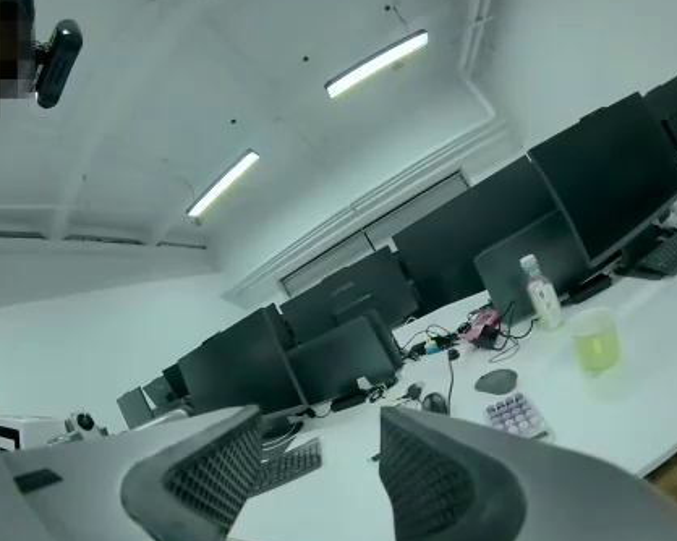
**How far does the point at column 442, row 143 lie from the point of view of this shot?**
around 111.3 inches

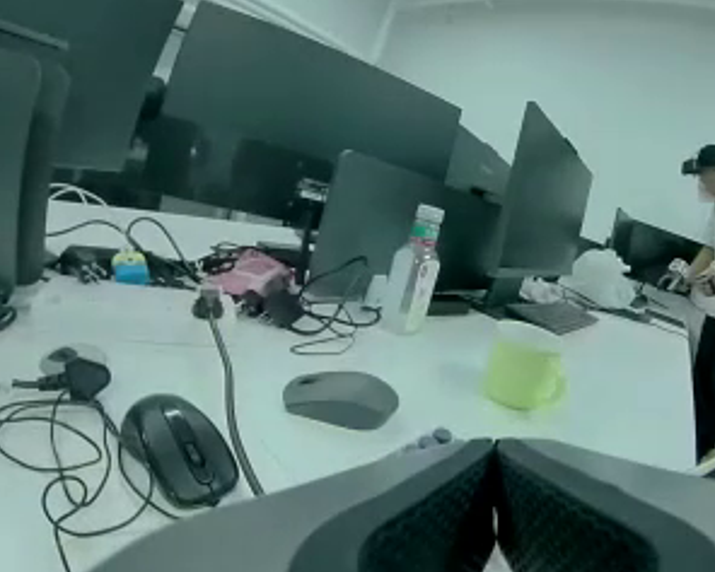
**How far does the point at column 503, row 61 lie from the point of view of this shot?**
around 96.9 inches

